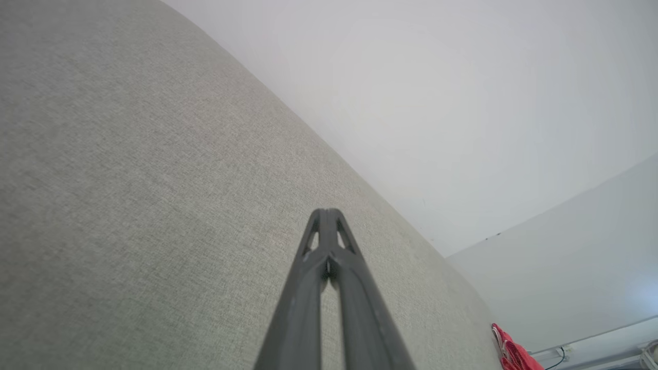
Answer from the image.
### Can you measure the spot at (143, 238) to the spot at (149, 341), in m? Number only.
0.060

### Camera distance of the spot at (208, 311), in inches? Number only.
6.3

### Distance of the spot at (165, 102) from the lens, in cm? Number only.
23.2

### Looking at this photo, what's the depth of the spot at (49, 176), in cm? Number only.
14.0

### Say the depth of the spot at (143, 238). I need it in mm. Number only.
158

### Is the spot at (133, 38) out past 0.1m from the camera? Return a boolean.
True

